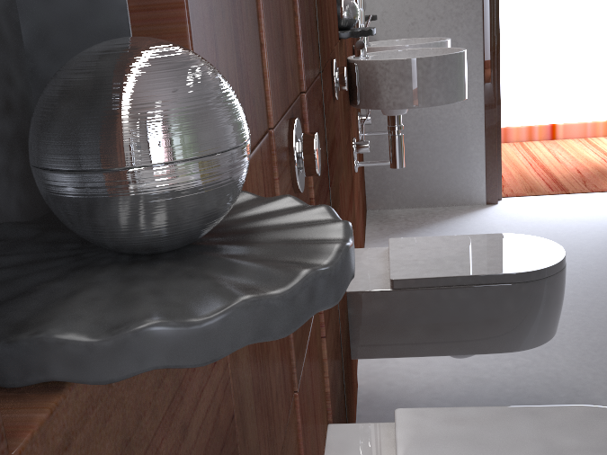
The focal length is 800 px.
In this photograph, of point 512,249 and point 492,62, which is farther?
point 512,249

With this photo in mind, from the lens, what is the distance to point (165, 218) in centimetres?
35

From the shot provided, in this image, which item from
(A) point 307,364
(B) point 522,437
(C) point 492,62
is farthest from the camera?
(C) point 492,62

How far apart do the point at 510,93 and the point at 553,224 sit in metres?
0.26

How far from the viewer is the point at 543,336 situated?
5.10 feet

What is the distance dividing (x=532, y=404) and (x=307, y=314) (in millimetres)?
1378

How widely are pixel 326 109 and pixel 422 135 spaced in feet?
0.60

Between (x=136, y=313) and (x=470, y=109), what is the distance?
122cm

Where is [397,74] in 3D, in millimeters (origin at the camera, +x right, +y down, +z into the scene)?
(169, -277, 1436)

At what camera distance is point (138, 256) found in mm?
380

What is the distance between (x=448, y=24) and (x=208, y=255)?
1137mm

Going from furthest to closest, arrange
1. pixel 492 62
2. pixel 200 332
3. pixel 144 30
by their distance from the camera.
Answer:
pixel 492 62, pixel 144 30, pixel 200 332

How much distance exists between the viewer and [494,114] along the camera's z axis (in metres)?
1.44

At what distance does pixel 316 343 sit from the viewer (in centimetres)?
119

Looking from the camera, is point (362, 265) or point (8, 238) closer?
point (8, 238)

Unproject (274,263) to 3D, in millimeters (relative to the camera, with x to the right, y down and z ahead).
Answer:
(-13, 16, 353)

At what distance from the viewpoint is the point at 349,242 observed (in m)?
0.38

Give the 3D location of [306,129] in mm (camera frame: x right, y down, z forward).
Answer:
(4, -146, 1181)

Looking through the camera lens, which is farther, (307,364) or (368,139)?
(368,139)

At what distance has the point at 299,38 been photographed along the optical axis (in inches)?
45.1

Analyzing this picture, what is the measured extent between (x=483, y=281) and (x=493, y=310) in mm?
63

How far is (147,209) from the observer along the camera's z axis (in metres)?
0.34

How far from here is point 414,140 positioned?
4.81 ft
